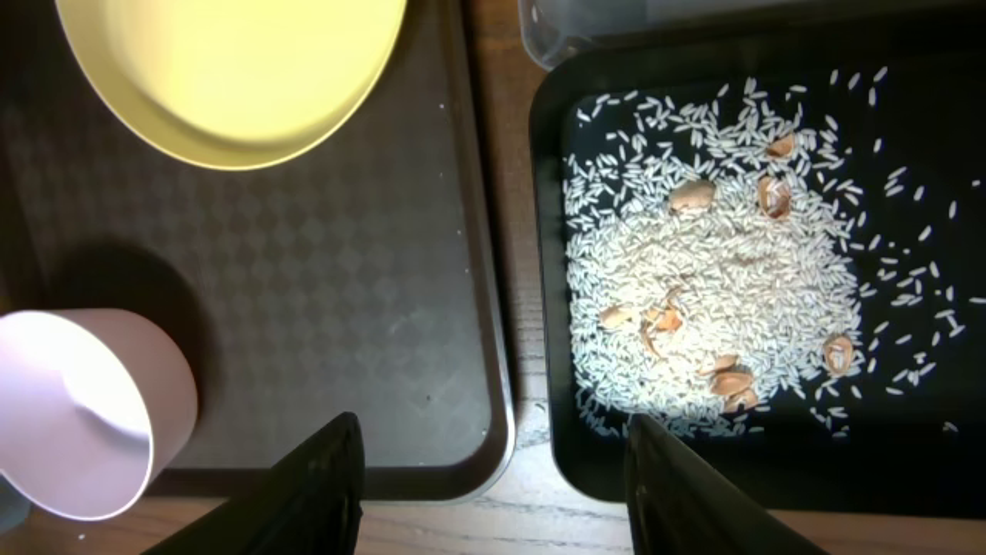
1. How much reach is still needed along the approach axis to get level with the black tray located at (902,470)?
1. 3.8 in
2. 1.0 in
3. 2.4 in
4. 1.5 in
1
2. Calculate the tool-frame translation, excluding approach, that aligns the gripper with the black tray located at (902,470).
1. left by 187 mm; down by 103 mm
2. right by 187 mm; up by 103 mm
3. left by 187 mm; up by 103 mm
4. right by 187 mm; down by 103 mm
4
